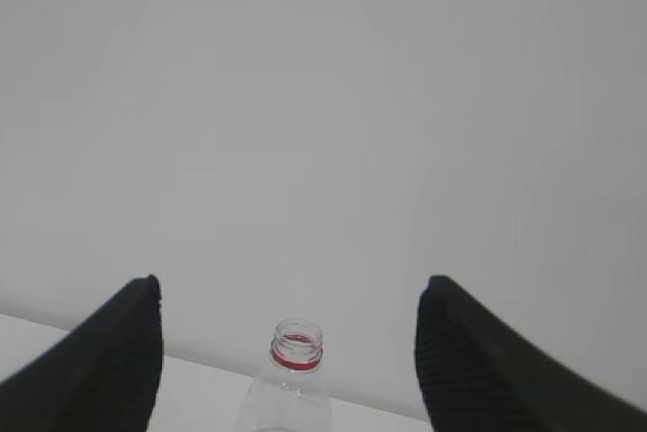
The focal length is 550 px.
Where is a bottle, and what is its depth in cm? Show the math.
Pixel: (283, 431)
Opposite edges: (247, 395), (326, 395)
Size in the image = 326 − 247 = 79 px
Actual size ≈ 5.0 cm
Depth = focal length × actual size / size in the image = 550 × 5.0 / 79 = 34.8 cm
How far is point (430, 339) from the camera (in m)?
0.110
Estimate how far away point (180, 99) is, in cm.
55.8
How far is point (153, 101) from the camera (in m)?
0.566
